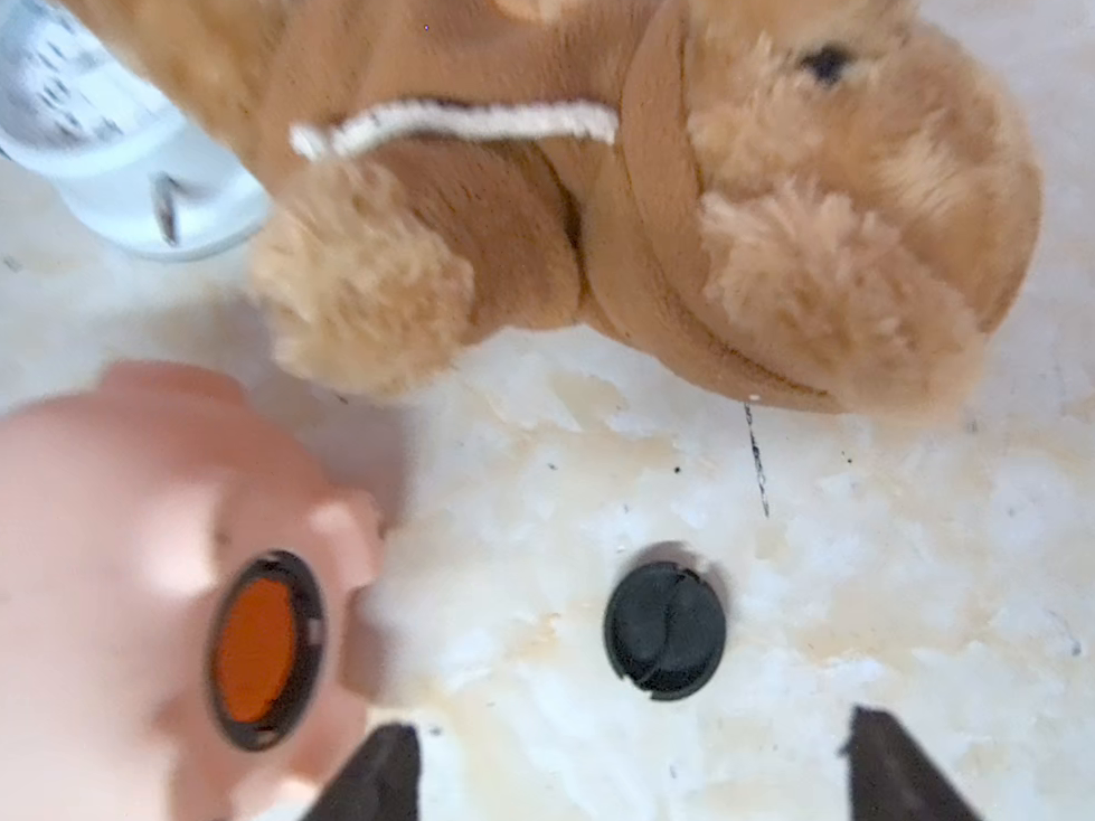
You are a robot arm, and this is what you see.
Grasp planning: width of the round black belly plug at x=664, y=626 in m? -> ~0.036 meters
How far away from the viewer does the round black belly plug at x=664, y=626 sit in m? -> ~0.224 meters
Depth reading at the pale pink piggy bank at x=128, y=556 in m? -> ~0.164 meters
